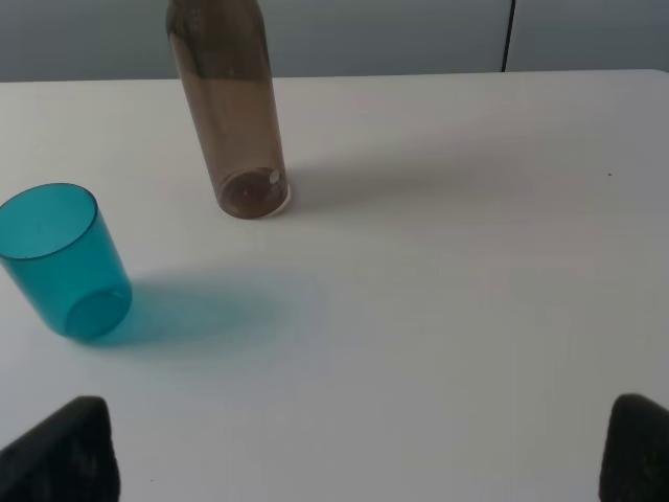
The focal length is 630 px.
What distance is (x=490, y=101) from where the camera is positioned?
0.575m

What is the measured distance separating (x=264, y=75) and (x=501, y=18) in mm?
378

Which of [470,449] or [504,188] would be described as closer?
[470,449]

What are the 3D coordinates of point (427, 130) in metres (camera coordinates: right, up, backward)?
(0.078, 0.106, -0.553)

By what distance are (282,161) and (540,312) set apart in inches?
8.53

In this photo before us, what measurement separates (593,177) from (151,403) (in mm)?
374

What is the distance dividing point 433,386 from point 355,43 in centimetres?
47.0

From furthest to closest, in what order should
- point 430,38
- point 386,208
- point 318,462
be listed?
point 430,38
point 386,208
point 318,462

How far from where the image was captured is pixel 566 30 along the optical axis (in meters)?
0.687

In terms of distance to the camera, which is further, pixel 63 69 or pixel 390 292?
pixel 63 69

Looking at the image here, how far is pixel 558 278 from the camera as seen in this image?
447 millimetres

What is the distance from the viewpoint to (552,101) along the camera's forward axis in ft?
1.880

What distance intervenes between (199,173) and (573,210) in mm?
299

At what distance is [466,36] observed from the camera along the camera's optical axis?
708 mm

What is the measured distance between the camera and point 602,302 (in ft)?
1.422

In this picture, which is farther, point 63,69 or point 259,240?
point 63,69

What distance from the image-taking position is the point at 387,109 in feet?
1.879

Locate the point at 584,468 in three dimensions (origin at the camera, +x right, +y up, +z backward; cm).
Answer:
(13.9, -12.1, -36.1)

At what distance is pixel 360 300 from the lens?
1.437 ft

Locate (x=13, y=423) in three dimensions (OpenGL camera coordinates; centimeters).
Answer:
(-19.4, -10.3, -38.6)

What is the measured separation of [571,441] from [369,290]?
157mm

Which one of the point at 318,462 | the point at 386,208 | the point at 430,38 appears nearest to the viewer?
the point at 318,462

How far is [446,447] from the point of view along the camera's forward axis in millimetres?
365
